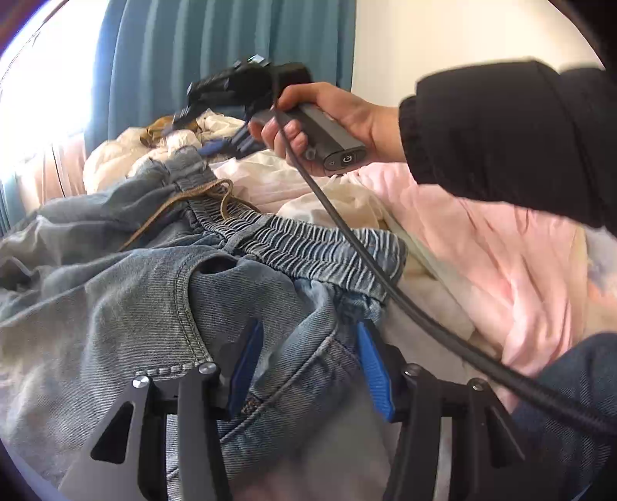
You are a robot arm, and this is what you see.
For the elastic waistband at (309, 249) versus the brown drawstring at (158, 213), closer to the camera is the elastic waistband.
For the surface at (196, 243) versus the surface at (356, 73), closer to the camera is the surface at (196, 243).
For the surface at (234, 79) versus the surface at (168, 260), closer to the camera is the surface at (168, 260).
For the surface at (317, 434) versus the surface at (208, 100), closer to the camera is the surface at (317, 434).
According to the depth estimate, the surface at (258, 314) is 13 cm from the camera.
